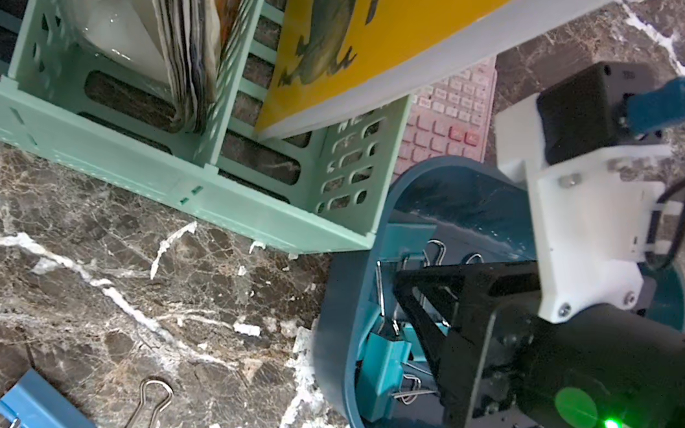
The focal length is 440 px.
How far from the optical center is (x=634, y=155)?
0.673 ft

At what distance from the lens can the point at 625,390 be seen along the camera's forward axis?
178mm

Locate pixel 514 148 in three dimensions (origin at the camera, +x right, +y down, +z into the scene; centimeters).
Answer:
(6.8, -2.4, 21.3)

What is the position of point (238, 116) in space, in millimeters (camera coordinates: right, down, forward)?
(-67, -57, 276)

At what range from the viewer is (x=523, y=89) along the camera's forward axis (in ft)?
1.289

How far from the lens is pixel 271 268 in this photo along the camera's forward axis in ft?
0.914

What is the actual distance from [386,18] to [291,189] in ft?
0.385

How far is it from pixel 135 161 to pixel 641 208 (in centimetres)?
20.8

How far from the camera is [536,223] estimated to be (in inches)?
8.00

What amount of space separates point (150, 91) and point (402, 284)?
185mm

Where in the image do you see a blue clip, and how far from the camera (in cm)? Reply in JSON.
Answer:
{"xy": [46, 414], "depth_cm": 18.6}

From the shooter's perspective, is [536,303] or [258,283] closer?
[536,303]

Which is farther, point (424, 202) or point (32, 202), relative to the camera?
point (424, 202)

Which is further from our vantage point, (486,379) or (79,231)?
(79,231)

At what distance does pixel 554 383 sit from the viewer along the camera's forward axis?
19.4cm

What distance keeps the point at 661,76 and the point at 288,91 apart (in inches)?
14.28

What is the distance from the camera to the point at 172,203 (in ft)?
0.788

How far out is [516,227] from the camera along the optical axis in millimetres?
346
